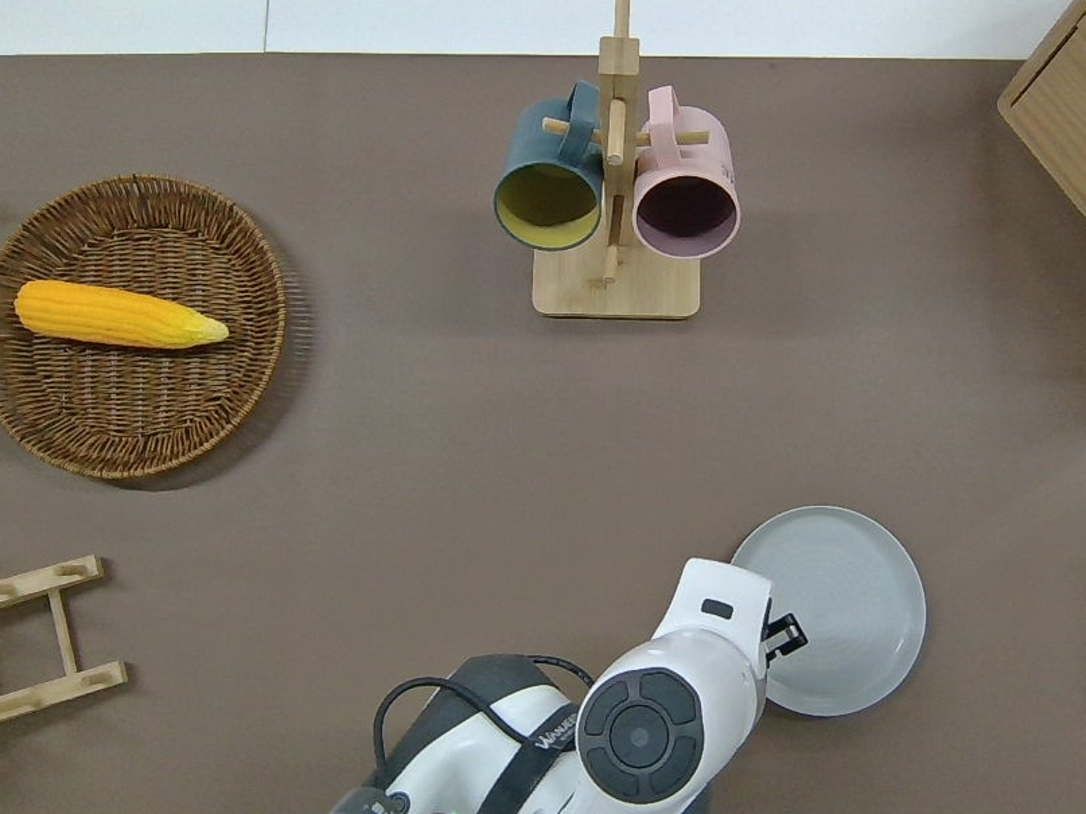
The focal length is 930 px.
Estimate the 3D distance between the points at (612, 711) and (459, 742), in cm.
10.7
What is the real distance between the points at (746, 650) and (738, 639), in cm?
0.9
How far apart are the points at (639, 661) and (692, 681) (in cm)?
3.1
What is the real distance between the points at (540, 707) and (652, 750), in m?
0.105
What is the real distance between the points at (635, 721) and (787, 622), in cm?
26.5
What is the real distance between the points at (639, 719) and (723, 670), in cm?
7.6
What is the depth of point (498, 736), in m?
0.553
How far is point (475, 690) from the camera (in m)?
0.566
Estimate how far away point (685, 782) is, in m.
0.490
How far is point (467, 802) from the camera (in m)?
0.552
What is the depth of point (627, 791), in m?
0.491
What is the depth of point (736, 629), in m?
0.634
